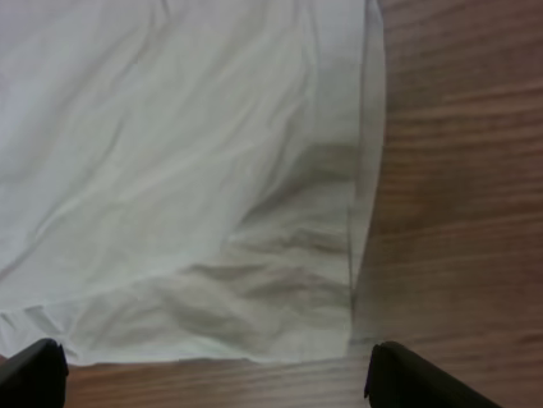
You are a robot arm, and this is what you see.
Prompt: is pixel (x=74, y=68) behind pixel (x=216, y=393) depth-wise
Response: no

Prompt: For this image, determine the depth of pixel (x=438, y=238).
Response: The distance from the camera to pixel (x=438, y=238) is 290 mm.

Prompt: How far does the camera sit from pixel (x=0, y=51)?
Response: Pixel (x=0, y=51) appears at a camera distance of 288 mm.

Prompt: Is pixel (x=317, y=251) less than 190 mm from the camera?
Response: no

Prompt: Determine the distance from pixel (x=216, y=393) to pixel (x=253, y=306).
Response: The distance from pixel (x=216, y=393) to pixel (x=253, y=306) is 102 mm.

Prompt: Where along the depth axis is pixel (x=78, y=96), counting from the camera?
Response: From the viewpoint of this photo, pixel (x=78, y=96) is 290 mm away.

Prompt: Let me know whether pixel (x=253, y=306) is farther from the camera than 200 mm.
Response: yes

